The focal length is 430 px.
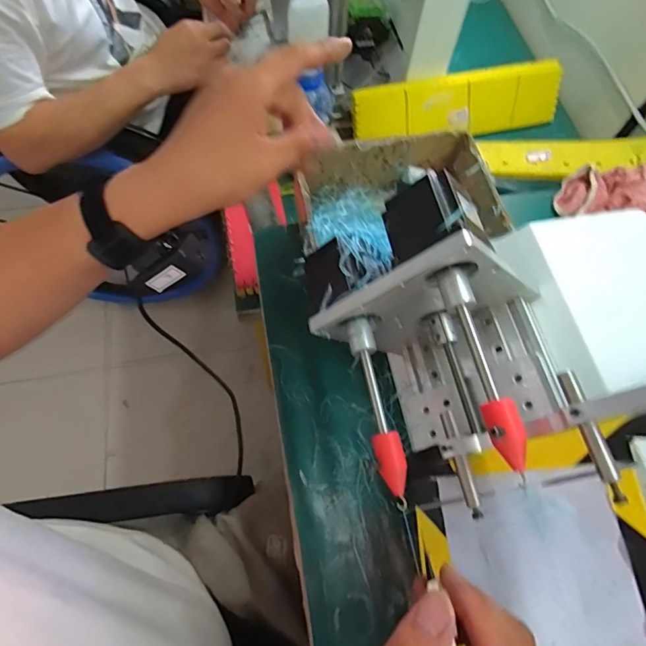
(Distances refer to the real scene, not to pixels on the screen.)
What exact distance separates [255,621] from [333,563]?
0.582 ft

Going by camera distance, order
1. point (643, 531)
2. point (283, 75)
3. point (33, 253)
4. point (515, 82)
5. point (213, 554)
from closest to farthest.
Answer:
point (643, 531) → point (283, 75) → point (33, 253) → point (213, 554) → point (515, 82)

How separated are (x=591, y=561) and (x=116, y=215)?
39.2 centimetres

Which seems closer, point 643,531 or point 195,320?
point 643,531

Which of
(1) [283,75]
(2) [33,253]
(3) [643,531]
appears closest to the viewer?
(3) [643,531]

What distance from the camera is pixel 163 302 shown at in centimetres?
121.4

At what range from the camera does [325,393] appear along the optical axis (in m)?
0.442

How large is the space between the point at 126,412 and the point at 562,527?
1.096 metres

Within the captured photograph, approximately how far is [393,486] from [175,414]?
0.970 meters

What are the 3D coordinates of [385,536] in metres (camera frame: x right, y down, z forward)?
(0.055, 0.189, 0.386)

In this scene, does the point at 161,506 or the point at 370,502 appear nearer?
the point at 370,502

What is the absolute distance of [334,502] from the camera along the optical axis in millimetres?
400

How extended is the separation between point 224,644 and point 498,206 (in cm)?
49.3

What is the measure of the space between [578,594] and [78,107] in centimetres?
90.3

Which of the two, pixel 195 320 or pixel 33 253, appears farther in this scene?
pixel 195 320

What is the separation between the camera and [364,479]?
406mm

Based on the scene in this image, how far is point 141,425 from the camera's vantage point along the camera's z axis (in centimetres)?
113.1

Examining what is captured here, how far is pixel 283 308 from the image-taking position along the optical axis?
0.482 meters

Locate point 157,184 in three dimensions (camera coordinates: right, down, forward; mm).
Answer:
(-119, -99, 311)

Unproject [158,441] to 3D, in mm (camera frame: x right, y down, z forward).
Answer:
(-422, 303, 1114)

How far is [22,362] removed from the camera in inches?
48.56

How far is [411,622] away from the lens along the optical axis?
0.218 metres

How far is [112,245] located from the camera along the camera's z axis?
32.7cm
